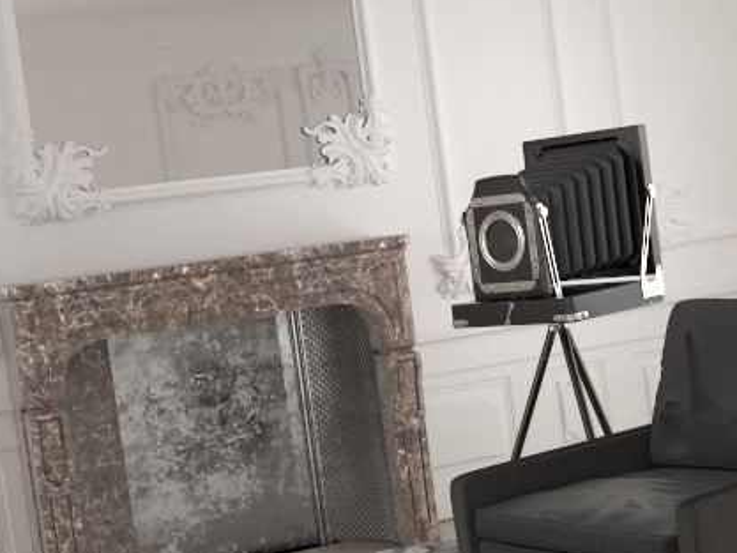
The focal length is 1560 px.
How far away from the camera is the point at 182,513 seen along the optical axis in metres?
6.41

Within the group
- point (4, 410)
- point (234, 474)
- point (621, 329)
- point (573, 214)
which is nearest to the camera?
point (573, 214)

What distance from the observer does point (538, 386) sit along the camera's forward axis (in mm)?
5121

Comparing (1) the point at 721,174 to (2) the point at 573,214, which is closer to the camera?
(2) the point at 573,214

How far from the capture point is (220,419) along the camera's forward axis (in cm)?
646

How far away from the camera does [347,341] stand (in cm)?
641

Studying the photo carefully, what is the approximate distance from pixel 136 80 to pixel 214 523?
1.81 meters

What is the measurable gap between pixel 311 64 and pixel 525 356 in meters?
1.54

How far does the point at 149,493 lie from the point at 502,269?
2.13 m

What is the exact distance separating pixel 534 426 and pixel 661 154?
4.48ft

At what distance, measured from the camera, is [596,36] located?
6.88m

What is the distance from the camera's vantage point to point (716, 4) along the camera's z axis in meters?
7.08

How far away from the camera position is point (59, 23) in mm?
6151

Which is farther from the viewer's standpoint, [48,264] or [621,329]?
[621,329]

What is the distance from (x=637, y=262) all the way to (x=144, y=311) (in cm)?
183

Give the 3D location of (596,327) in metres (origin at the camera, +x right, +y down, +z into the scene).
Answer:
(1.01, 0.23, 6.86)

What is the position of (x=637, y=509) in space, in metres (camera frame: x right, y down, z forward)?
(0.67, 0.59, 3.87)

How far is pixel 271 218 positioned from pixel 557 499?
8.41 ft

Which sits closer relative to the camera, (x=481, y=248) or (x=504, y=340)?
(x=481, y=248)

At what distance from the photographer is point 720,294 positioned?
277 inches

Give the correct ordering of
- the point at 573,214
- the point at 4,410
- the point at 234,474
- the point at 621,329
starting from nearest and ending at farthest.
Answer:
the point at 573,214 < the point at 4,410 < the point at 234,474 < the point at 621,329

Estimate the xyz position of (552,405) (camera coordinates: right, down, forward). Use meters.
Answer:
(0.81, 0.57, 6.81)

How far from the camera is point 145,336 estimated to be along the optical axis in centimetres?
636
